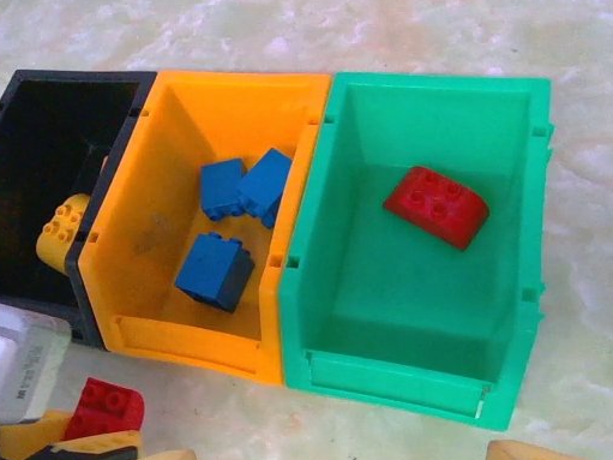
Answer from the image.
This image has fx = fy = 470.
**If each were laid down on its own shelf, which would need the longer shelf, the blue brick at (217, 268) or the orange bin at (202, 118)?**
The orange bin.

**If someone claimed the blue brick at (217, 268) is smaller than the orange bin at (202, 118), would they be in error?**
No.

